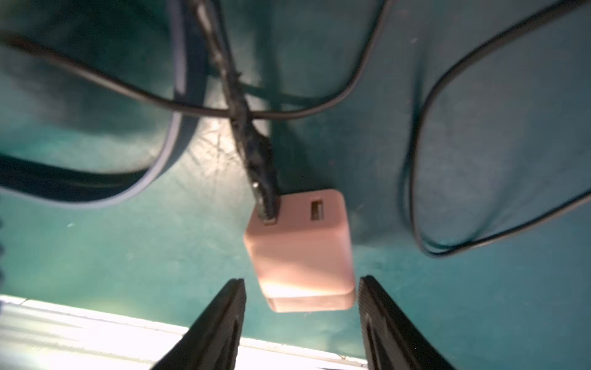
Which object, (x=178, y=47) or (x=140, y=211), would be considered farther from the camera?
(x=140, y=211)

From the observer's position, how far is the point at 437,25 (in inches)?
2.51

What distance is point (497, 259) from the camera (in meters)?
0.11

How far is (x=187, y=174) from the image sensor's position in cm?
9.7

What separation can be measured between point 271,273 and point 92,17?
10.5cm

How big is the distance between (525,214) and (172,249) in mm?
185

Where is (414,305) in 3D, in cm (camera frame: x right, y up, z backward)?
(7.9, -7.7, -13.6)

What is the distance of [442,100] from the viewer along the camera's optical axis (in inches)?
2.91

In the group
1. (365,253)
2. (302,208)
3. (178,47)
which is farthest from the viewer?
(365,253)

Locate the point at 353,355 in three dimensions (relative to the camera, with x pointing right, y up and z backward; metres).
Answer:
(0.049, -0.136, -0.172)

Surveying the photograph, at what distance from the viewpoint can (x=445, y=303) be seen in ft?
0.44

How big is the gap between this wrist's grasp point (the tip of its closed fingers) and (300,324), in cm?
7.8

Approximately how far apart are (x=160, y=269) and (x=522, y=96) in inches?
7.55

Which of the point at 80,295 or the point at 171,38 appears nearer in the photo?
the point at 171,38

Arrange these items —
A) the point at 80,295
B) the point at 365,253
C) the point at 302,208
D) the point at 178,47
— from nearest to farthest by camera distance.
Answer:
the point at 178,47 → the point at 302,208 → the point at 365,253 → the point at 80,295

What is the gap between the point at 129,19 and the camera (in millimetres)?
66

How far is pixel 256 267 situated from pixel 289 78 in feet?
0.24

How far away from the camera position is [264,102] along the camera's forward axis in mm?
80

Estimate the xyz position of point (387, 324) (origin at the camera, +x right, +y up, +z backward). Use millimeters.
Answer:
(35, -51, -78)

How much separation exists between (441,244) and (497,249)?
0.03m

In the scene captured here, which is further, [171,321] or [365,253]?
[171,321]

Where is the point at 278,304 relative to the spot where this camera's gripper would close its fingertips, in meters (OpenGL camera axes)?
(-0.012, -0.004, -0.004)

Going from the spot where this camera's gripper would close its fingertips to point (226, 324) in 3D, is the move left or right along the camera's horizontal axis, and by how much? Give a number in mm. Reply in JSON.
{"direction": "left", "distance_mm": 31}

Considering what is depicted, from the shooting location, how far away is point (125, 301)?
15.1cm

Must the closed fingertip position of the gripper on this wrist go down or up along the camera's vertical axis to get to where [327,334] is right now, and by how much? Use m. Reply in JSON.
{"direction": "down", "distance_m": 0.059}

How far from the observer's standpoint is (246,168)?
0.07 metres

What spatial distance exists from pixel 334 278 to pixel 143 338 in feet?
0.61
